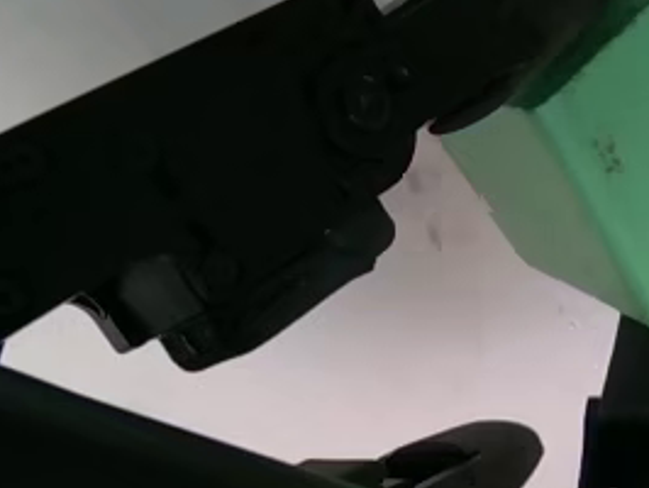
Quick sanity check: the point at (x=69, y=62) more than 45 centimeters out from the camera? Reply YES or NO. NO
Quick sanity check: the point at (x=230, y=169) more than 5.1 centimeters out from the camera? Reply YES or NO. YES
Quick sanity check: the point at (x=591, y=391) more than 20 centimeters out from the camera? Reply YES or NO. YES
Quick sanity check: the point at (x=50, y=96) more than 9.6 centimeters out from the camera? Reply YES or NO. YES
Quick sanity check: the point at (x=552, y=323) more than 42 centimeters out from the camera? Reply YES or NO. NO
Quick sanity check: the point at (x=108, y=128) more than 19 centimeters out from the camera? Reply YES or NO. NO
